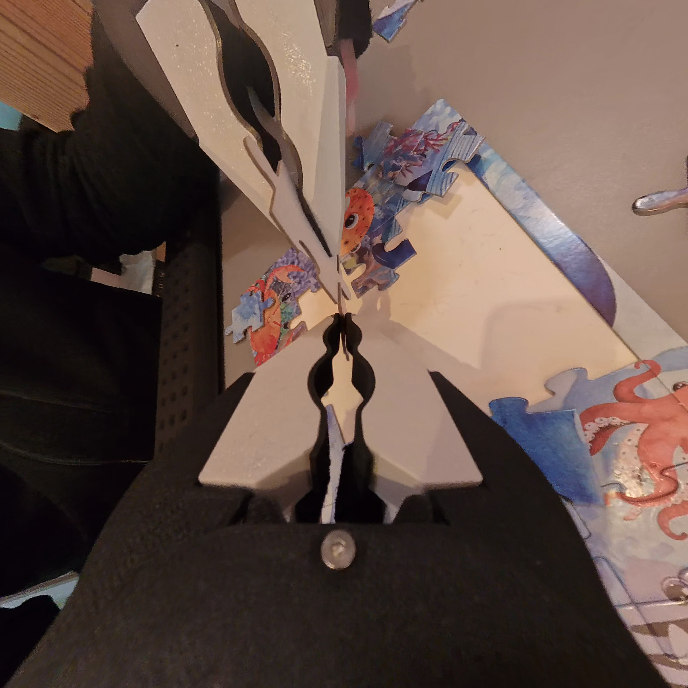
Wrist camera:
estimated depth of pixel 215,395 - 10.2 in
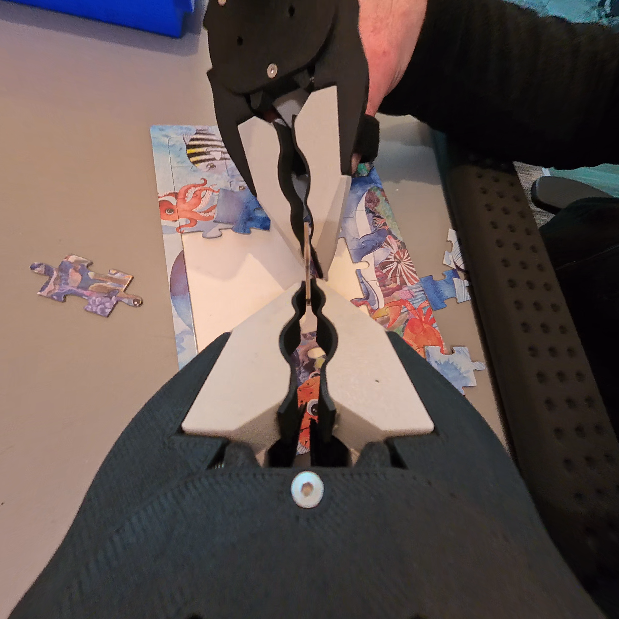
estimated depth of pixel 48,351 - 6.6 in
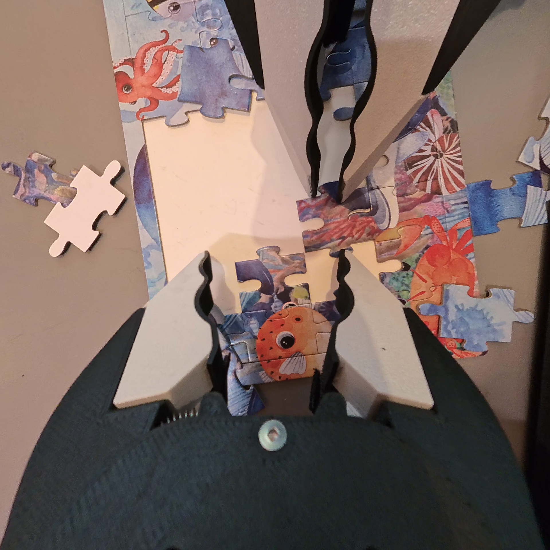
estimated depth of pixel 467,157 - 5.9 in
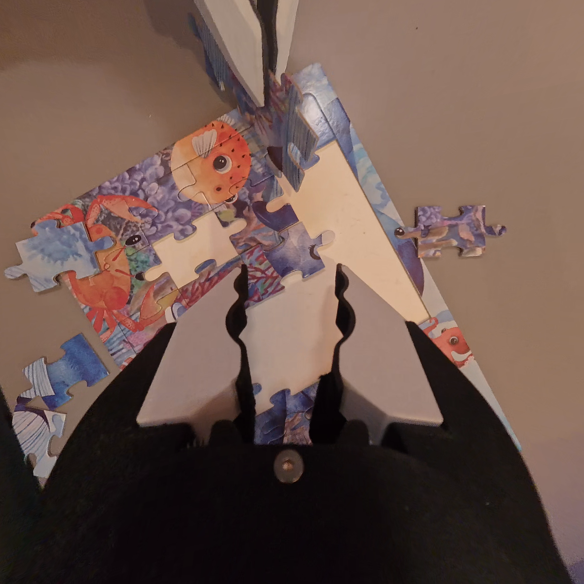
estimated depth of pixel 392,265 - 6.8 in
